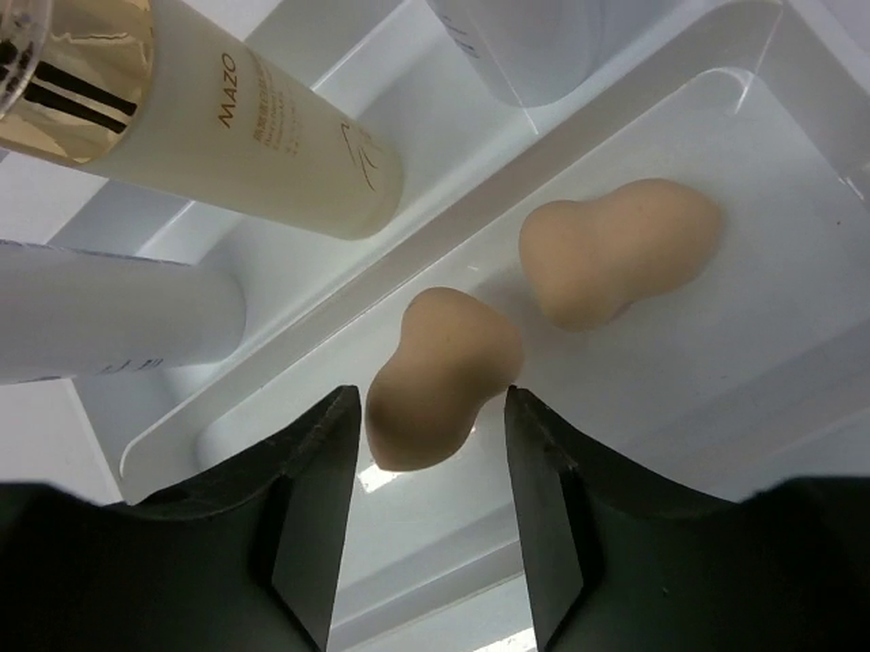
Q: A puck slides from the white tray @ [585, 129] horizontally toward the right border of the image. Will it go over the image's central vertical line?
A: No.
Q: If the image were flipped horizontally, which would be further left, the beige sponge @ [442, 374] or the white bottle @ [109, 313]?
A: The beige sponge.
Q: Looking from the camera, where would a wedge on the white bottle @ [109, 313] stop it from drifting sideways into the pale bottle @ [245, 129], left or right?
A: Right.
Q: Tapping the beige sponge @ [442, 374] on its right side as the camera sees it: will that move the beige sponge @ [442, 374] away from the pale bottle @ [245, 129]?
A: No.
